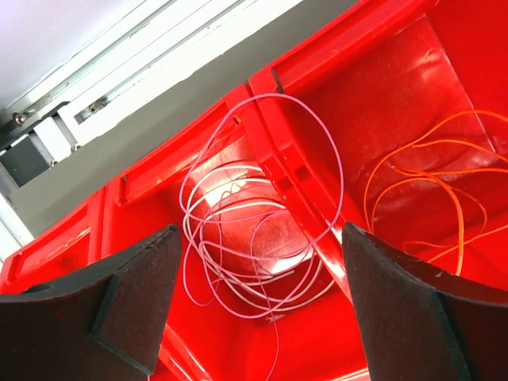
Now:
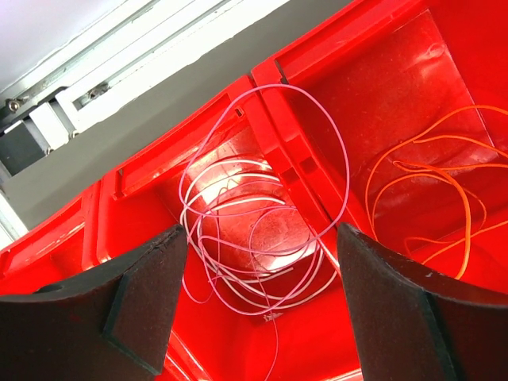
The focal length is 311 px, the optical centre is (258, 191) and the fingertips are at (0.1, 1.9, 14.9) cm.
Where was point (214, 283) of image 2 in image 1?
[216, 286]
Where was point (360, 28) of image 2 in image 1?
[354, 37]
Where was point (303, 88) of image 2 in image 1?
[298, 97]
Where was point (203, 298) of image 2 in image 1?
[205, 300]
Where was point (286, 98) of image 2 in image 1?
[281, 108]
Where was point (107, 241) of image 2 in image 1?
[111, 244]
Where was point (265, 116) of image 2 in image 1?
[261, 125]
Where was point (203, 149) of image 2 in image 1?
[204, 155]
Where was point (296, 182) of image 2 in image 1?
[290, 190]
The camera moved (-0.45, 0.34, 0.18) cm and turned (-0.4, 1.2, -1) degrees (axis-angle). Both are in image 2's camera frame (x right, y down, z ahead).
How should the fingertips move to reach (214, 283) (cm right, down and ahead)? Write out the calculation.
Same point in image 1: (216, 286)
Lens distortion: small
Corrected for the turn = (216, 286) rotated by (0.4, -1.2, 1) degrees = (208, 283)
Parallax in x = 208 - 214 = -6 px, too small to triangulate
Depth ≈ 23.6 cm
Right of the camera = (x - centre x) × depth / focal length = (214 - 258) × 23.6 / 311 = -3.3 cm
Down from the camera = (y - centre y) × depth / focal length = (283 - 191) × 23.6 / 311 = 7.0 cm
From the fingertips = (right, down, depth) - fingertips = (-3.3, 7.0, 23.6) - (0.1, 1.9, 14.9) = (-3.4, 5.1, 8.7) cm
Is that point where the fingertips would close? no
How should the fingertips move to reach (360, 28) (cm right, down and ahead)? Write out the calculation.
Same point in image 1: (354, 37)
Lens distortion: small
Corrected for the turn = (354, 37) rotated by (0.4, -1.2, 1) degrees = (350, 37)
Parallax in x = 350 - 360 = -10 px
Pixels from centre = 350 - 258 = 92 px
Depth = (focal length × move right - pixels from centre × move ahead) / parallax = (311 × (-0.45) - 92 × 0.18) / (-10) = (-139.95 - 16.56) / (-10) = -156.51 / (-10) = 15.7 cm
Right of the camera = (x - centre x) × depth / focal length = (360 - 258) × 15.7 / 311 = 5.1 cm
Down from the camera = (y - centre y) × depth / focal length = (28 - 191) × 15.7 / 311 = -8.2 cm
From the fingertips = (right, down, depth) - fingertips = (5.1, -8.2, 15.7) - (0.1, 1.9, 14.9) = (5.0, -10.1, 0.8) cm
Is that point where the fingertips would close? no
